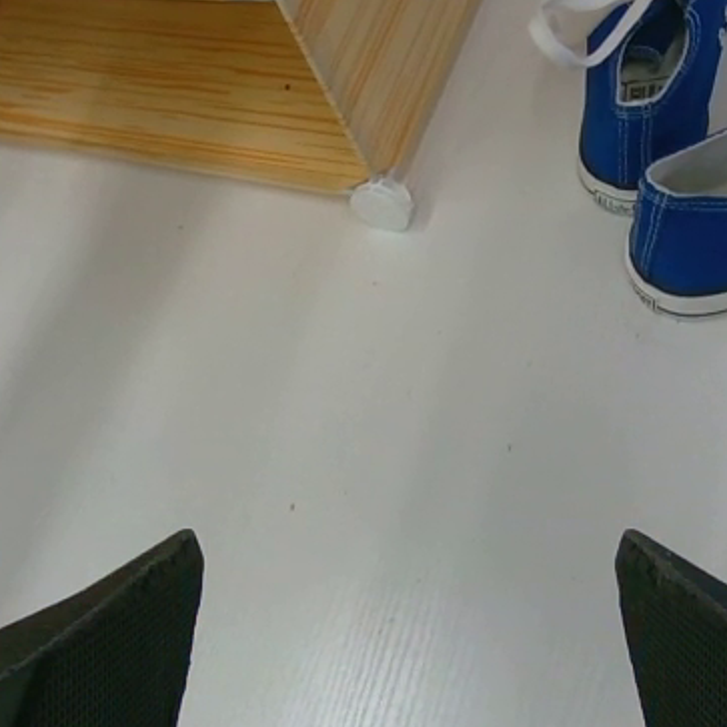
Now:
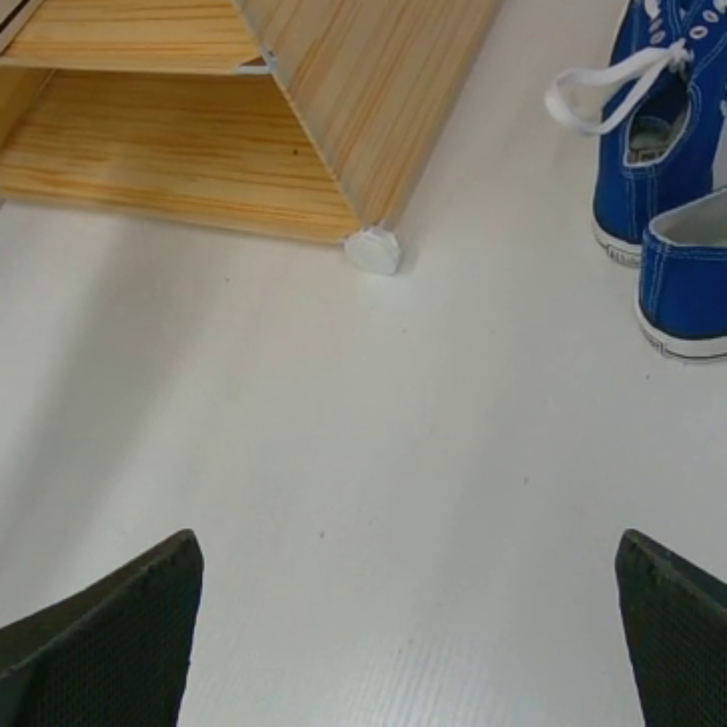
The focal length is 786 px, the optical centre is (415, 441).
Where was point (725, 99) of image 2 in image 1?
[724, 26]
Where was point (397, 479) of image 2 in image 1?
[372, 447]
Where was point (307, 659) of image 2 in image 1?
[282, 641]
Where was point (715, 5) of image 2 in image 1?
out of view
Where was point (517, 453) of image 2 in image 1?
[500, 419]
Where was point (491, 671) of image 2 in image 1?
[477, 652]
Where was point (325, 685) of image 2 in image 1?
[302, 668]
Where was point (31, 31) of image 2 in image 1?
out of view
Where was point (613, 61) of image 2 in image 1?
out of view
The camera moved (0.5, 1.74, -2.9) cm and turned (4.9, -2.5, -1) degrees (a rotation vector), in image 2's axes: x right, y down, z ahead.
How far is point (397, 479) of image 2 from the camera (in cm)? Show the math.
Same point in image 1: (372, 447)
Lens distortion: small
With the camera's turn undone = (372, 447) rotated by (-4.9, 2.5, 1) degrees = (406, 514)
Disparity in y = 514 - 479 = 35 px
Pixels from centre = 514 - 441 = 73 px
Depth = (focal length * move down - pixels from centre * move ahead) / disparity = (786 * 1.74 - 73 * (-2.9)) / 35 = (1367.64 - (-211.7)) / 35 = 1579.34 / 35 = 45.1 cm
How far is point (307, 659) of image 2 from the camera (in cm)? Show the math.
Same point in image 1: (282, 641)
Lens distortion: small
With the camera's turn undone = (282, 641) rotated by (-4.9, 2.5, 1) degrees = (310, 711)
Disparity in y = 711 - 659 = 52 px
Pixels from centre = 711 - 441 = 270 px
Depth = (focal length * move down - pixels from centre * move ahead) / disparity = (786 * 1.74 - 270 * (-2.9)) / 52 = (1367.64 - (-783)) / 52 = 2150.64 / 52 = 41.4 cm
